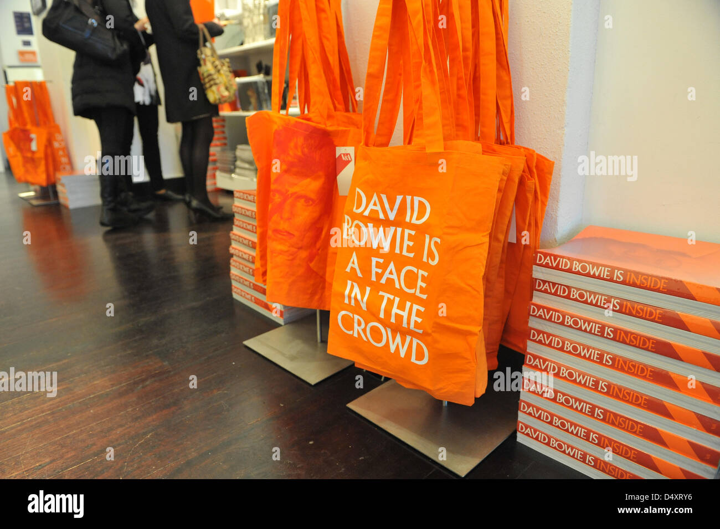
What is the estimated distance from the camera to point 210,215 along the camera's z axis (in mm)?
3223

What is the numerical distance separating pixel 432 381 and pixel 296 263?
54 centimetres

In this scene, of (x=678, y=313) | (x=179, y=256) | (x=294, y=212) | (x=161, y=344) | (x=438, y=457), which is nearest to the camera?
(x=678, y=313)

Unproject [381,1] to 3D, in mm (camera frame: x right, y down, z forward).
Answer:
(46, -574, 1010)

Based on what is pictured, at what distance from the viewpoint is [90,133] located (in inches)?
162

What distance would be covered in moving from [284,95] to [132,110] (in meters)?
0.95

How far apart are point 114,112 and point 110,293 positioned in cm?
138

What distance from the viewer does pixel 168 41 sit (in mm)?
2672

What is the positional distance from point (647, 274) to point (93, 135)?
448 centimetres

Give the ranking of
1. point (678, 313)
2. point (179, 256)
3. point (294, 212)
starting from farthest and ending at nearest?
point (179, 256)
point (294, 212)
point (678, 313)

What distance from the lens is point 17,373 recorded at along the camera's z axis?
4.70 feet

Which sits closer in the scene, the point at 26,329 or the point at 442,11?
the point at 442,11

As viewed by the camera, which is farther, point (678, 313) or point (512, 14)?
point (512, 14)

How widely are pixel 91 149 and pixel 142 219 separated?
4.37 ft

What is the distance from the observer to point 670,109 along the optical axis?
1006 millimetres

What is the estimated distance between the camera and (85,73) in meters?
2.72

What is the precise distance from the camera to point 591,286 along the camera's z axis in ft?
2.95

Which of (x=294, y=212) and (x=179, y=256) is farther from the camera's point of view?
(x=179, y=256)

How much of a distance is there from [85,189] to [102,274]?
6.88 ft

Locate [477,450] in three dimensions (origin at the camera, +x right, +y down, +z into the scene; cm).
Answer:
(27, 42, 104)

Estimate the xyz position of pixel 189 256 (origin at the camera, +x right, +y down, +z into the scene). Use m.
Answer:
(-0.93, -0.05, 2.53)

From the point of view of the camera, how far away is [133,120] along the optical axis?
3.21m

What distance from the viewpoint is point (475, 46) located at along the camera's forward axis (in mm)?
1102
